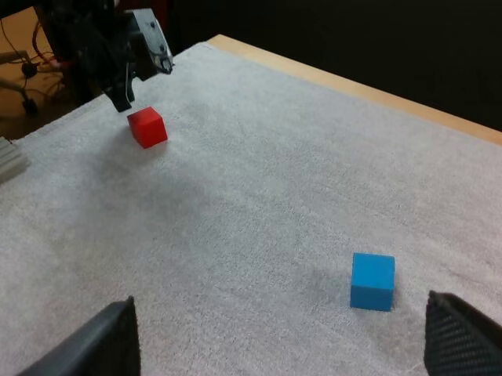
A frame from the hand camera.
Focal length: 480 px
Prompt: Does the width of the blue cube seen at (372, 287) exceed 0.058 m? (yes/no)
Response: no

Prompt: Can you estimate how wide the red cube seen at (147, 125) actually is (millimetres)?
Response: My estimate is 46 mm.

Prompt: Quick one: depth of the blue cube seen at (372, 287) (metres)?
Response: It's 0.46 m away.

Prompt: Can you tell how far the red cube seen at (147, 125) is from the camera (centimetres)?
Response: About 68 cm from the camera.

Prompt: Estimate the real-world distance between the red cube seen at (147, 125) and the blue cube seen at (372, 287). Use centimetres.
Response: roughly 39 cm

